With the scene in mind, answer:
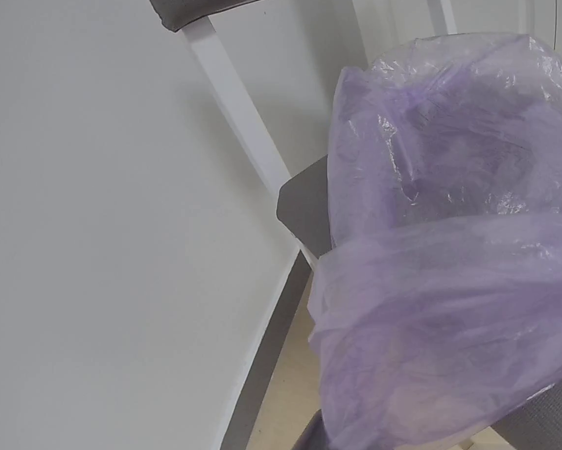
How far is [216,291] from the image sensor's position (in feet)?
1.51

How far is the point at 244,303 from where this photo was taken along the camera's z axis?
51.9 centimetres

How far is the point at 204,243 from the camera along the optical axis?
17.41 inches

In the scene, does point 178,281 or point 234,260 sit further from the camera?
point 234,260

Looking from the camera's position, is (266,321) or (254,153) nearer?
(254,153)

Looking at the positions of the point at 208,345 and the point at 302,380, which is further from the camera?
the point at 302,380

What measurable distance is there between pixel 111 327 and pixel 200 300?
0.17 meters

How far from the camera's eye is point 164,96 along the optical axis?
357 millimetres

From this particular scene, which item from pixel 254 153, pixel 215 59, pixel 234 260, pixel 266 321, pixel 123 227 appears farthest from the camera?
pixel 266 321

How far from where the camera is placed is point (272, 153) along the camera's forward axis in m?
0.27

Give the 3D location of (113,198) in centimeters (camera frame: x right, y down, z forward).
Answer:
(-21.5, -4.1, 31.3)

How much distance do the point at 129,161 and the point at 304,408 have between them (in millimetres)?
563

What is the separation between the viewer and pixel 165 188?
0.38 metres

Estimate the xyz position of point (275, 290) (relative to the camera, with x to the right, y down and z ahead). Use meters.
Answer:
(-0.016, 0.153, 0.594)

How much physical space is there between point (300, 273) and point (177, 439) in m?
0.47

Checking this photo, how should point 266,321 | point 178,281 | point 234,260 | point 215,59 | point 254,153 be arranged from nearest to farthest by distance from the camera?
1. point 215,59
2. point 254,153
3. point 178,281
4. point 234,260
5. point 266,321

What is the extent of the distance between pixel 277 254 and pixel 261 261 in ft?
0.17

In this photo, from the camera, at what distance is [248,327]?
52.7 cm

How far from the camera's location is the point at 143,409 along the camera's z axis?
309mm

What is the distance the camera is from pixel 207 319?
44.3 cm

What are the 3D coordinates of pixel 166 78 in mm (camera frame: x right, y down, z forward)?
(-172, -216, 354)

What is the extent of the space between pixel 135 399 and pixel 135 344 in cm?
8.5

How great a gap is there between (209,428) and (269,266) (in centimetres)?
36.8
